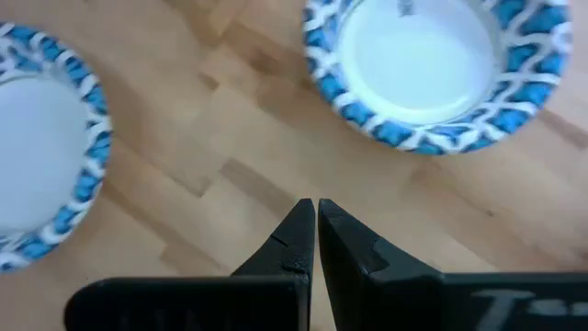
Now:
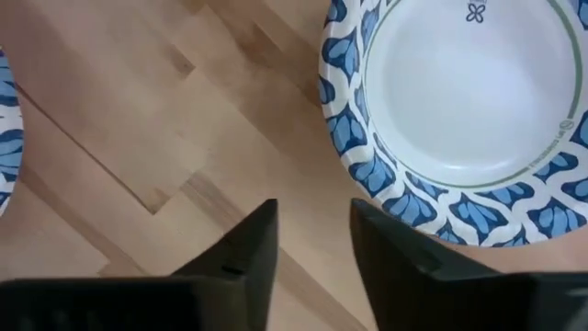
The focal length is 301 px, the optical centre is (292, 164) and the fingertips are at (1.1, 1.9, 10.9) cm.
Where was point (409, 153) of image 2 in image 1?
[393, 110]
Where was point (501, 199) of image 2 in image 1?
[465, 121]
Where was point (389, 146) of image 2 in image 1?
[374, 106]
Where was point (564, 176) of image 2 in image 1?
[504, 93]
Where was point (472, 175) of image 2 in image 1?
[444, 112]
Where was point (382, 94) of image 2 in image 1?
[358, 74]
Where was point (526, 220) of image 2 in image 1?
[485, 125]
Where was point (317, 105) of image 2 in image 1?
[314, 92]
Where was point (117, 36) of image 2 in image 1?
[163, 73]
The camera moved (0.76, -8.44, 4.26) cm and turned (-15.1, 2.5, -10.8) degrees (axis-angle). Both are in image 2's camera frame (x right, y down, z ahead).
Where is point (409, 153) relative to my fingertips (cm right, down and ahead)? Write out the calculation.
Same point in image 1: (393, 110)
Lens distortion: small
Corrected for the turn = (393, 110) rotated by (15.1, -2.5, 10.8) degrees = (402, 45)
Shift in y = 45 - 153 = -108 px
Pixels from centre = 45 - 164 = -119 px
Depth = (focal length * move down - pixels from centre * move ahead) / shift = (301 * (-8.44) - (-119) * 4.26) / (-108) = (-2540.44 - (-506.94)) / (-108) = -2033.5 / (-108) = 18.8 cm
Right of the camera = (x - centre x) * depth / focal length = (409 - 292) * 18.8 / 301 = 7.3 cm
Down from the camera = (y - centre y) * depth / focal length = (153 - 164) * 18.8 / 301 = -0.7 cm
Offset = (right, down, depth) - fingertips = (7.3, -0.7, 18.8) - (1.1, 1.9, 10.9) = (6.2, -2.6, 7.9) cm
Between the fingers? no
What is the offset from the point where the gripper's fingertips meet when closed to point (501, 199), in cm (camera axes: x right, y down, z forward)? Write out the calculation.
Same point in image 1: (465, 121)
Lens distortion: small
Corrected for the turn = (465, 121) rotated by (15.1, -2.5, 10.8) degrees = (470, 72)
Shift in y = 72 - 199 = -127 px
Pixels from centre = 72 - 164 = -92 px
Depth = (focal length * move down - pixels from centre * move ahead) / shift = (301 * (-8.44) - (-92) * 4.26) / (-127) = (-2540.44 - (-391.92)) / (-127) = -2148.52 / (-127) = 16.9 cm
Right of the camera ~ 11.9 cm
Down from the camera ~ 2.0 cm
Offset = (right, down, depth) - fingertips = (11.9, 2.0, 16.9) - (1.1, 1.9, 10.9) = (10.8, 0.1, 6.0) cm
Between the fingers? no
